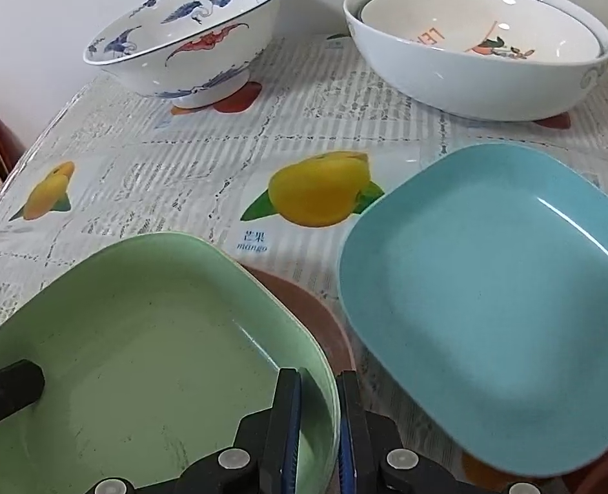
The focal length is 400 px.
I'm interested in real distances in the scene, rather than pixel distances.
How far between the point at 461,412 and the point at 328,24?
14.71 inches

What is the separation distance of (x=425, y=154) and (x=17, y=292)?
0.953 ft

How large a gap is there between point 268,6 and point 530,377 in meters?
0.276

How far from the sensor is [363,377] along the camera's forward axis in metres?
0.158

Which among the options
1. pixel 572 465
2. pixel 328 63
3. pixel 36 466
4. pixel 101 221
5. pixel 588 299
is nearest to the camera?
pixel 572 465

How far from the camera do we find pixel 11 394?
0.121 metres

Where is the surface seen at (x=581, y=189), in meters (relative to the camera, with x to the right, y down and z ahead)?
(0.139, -0.032, 0.164)

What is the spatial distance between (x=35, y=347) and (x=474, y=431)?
185mm

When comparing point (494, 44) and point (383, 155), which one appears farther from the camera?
point (494, 44)

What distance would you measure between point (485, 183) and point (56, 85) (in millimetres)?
583

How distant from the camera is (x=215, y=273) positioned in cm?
15.5

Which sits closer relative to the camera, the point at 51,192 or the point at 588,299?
the point at 588,299

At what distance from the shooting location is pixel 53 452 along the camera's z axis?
12.7 centimetres

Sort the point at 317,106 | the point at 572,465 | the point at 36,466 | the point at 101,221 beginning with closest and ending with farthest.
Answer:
the point at 572,465 < the point at 36,466 < the point at 101,221 < the point at 317,106

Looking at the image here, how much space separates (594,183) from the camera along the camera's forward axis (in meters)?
0.187

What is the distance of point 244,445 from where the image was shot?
8.2 centimetres

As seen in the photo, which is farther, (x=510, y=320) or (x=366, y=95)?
(x=366, y=95)

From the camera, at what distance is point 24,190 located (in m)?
0.312

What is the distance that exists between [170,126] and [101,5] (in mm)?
250

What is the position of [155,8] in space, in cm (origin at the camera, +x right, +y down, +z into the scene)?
(-14.9, -24.2, 32.8)

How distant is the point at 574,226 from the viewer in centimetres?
17.0

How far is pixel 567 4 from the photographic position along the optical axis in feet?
0.744

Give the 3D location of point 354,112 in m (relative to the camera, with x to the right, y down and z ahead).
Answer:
(0.034, -0.095, 0.268)
